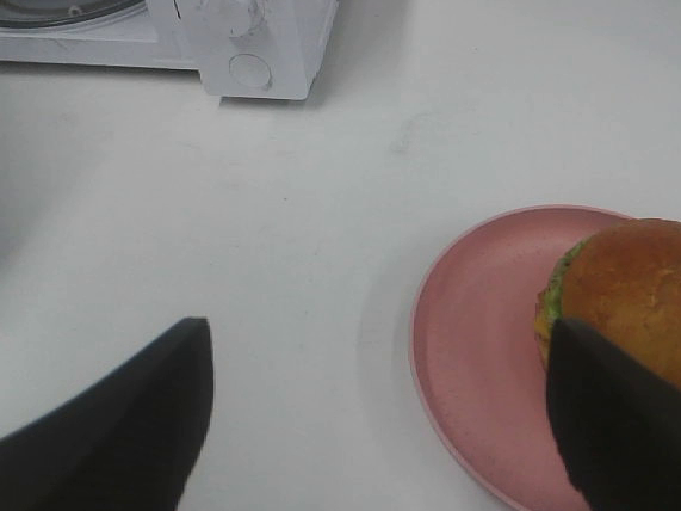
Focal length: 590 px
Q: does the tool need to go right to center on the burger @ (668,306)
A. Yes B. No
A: A
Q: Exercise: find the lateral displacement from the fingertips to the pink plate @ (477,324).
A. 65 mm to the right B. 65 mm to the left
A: A
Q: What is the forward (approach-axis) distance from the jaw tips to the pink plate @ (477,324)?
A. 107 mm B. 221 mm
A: B
